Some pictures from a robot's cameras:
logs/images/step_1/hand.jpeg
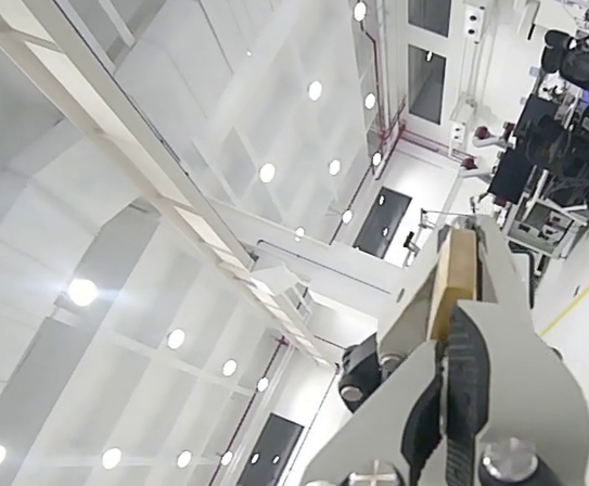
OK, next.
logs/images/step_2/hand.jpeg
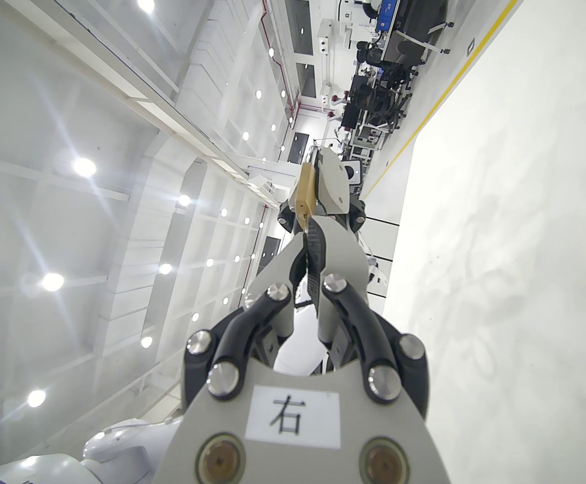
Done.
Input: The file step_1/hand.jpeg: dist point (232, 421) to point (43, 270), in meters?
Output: 3.46 m
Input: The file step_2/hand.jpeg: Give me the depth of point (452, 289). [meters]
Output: 0.31 m
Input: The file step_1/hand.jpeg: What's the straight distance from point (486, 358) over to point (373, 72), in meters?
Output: 7.04 m
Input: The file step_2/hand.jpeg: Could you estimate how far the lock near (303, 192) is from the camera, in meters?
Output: 0.16 m
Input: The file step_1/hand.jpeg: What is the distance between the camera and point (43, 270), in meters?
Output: 3.77 m
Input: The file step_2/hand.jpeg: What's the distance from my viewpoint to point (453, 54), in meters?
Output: 2.16 m
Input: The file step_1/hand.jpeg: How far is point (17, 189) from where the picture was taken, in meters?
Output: 3.53 m
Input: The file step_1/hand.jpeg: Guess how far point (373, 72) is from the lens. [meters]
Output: 6.74 m
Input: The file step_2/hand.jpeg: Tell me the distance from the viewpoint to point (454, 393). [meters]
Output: 0.25 m
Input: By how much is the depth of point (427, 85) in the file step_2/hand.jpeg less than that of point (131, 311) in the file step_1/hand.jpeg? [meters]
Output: 1.82 m
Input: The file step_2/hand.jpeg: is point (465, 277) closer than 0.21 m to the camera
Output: no
